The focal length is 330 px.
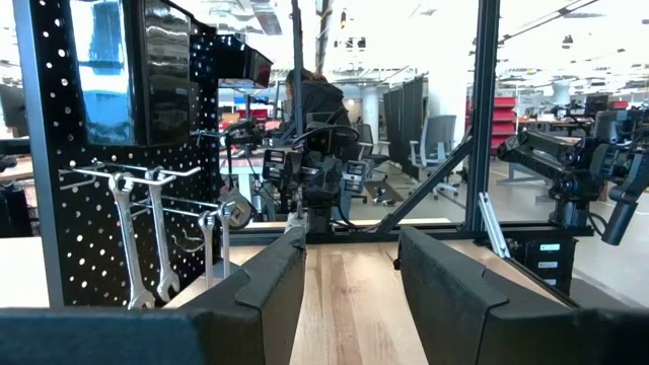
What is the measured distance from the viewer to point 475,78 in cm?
72.0

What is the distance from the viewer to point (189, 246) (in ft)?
1.548

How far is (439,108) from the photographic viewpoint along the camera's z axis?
13.770 ft

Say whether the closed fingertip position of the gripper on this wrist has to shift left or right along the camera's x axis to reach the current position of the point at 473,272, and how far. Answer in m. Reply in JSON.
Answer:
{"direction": "right", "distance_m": 0.022}

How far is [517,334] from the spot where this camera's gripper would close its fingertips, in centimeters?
6.2

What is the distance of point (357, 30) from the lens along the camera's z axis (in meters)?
4.311

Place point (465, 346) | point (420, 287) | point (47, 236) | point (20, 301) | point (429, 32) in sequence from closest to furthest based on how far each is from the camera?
point (465, 346)
point (420, 287)
point (47, 236)
point (20, 301)
point (429, 32)

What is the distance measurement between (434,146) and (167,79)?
3.943 meters

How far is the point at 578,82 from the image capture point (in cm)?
435.8

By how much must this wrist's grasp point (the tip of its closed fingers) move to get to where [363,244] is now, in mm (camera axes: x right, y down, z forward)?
(72, 115, 631)

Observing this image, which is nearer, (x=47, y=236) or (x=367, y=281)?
(x=47, y=236)

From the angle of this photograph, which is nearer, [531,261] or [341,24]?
[531,261]

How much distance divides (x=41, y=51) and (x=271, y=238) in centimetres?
56.2

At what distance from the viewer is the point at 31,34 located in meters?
0.259

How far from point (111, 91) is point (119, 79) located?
1.4cm

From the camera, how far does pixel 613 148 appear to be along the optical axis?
64.7cm

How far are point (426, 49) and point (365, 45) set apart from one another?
78.7 centimetres

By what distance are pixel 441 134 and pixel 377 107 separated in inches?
40.24

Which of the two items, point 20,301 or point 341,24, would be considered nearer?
point 20,301

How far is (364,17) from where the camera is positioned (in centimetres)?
422.7

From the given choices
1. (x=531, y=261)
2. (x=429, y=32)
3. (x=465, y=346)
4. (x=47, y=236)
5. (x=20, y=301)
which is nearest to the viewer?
(x=465, y=346)

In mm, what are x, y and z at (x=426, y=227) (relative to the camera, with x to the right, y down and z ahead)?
(248, 106, 819)

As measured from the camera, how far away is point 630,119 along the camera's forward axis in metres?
0.617

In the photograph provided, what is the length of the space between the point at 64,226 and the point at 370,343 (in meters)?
0.354

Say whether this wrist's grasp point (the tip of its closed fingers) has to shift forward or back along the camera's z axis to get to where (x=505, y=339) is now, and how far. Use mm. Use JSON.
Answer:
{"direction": "back", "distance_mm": 56}

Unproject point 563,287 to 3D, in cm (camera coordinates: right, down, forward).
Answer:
(57.4, 24.8, 78.9)

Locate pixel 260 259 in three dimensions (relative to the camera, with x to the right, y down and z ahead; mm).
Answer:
(-16, 18, 79)
